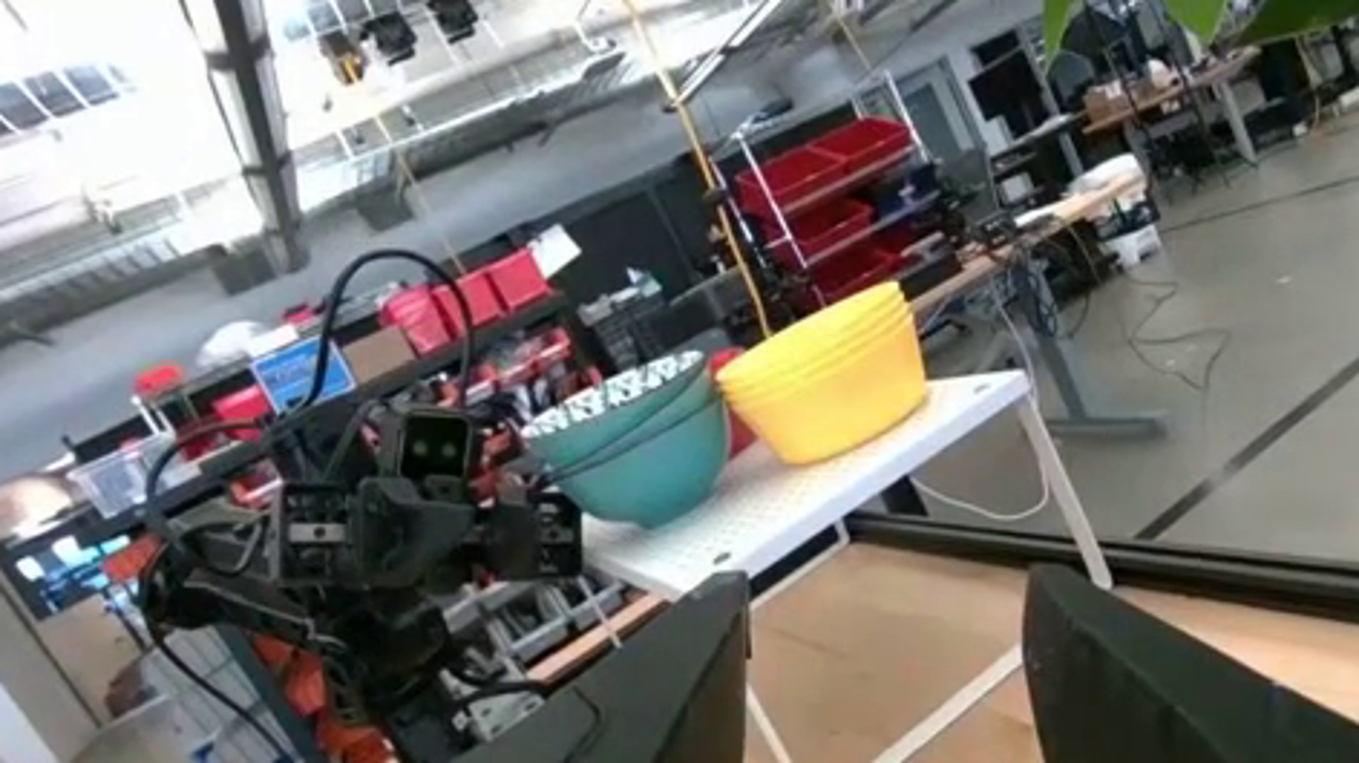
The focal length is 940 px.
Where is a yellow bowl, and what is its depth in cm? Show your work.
Position in the image: (850, 401)
Edges: (758, 434), (922, 364)
Apparent span = √((922 − 758)² + (434 − 364)²) = 178 px
True span ≈ 9.9 cm
Depth = focal length × true span ÷ apparent span = 940 × 9.9 ÷ 178 = 52.3 cm
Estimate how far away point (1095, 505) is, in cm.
274.7
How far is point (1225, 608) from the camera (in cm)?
45.2
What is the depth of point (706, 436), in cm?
53.4
